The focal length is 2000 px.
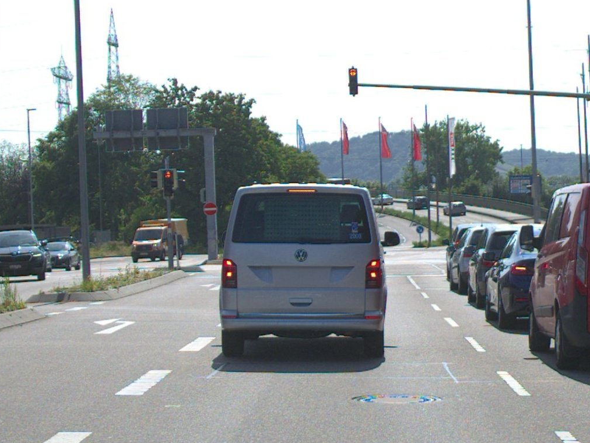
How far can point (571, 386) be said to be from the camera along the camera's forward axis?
60.9 feet

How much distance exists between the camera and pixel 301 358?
2214cm

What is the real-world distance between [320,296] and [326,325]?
327mm

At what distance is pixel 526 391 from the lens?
705 inches

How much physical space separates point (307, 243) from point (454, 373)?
2.51 m

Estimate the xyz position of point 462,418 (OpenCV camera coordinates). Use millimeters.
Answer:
(1300, 1518, 15442)

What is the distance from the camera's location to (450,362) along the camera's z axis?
21.7m

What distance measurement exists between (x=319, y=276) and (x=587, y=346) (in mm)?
3003

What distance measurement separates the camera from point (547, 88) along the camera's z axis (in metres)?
62.0

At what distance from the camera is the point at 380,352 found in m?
22.4

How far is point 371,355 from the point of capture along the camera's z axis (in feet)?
74.6

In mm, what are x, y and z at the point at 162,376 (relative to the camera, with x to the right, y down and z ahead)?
(-1299, 1506, 19625)

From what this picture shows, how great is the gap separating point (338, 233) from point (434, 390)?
388 cm

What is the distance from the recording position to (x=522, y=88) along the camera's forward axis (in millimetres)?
62149

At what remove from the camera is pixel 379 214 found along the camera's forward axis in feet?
70.9

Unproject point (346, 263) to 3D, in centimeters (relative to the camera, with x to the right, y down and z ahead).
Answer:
(56, 45, 2155)

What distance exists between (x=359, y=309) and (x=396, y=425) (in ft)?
21.7
